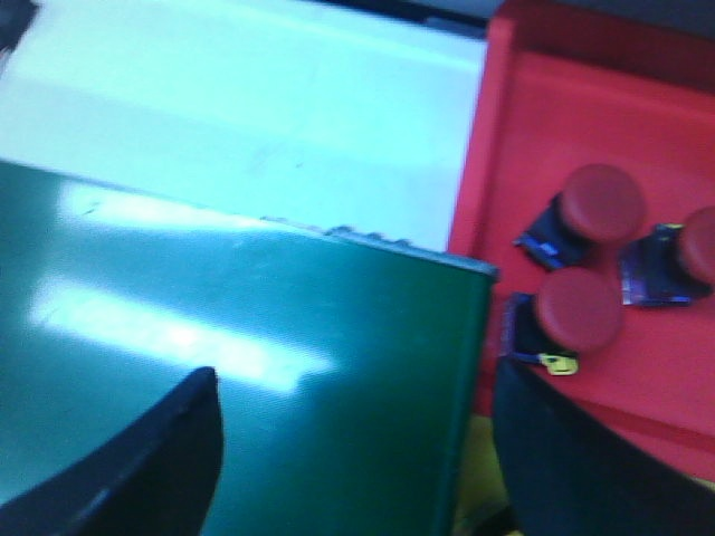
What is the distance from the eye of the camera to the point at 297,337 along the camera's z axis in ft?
0.801

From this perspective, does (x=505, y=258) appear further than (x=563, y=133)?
No

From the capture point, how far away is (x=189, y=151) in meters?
0.339

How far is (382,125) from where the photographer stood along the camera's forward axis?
348 mm

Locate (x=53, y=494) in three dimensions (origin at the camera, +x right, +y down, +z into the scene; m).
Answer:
(-0.038, 0.030, 0.070)

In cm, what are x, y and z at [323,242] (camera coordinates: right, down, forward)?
(-1.4, -0.6, 25.4)

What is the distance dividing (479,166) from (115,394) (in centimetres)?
21.6

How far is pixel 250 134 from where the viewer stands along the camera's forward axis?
344 mm

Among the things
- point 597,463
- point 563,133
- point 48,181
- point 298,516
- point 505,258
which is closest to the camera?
point 597,463

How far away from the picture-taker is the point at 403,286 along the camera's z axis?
9.87 inches

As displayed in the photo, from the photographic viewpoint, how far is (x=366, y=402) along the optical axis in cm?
23.8

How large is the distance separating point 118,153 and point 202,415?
280mm

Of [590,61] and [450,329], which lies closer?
[450,329]

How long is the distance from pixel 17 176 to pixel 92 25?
15.4cm

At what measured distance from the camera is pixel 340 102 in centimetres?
35.2

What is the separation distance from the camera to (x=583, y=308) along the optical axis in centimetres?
24.3

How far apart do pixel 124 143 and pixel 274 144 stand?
9.1 centimetres

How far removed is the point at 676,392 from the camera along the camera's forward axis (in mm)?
309

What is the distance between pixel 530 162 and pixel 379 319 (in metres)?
0.161

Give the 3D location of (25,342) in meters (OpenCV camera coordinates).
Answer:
(-0.143, 0.038, 0.241)

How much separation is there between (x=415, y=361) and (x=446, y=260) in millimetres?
48

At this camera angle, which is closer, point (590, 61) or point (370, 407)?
point (370, 407)

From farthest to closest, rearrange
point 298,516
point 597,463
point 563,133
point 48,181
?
1. point 563,133
2. point 48,181
3. point 298,516
4. point 597,463
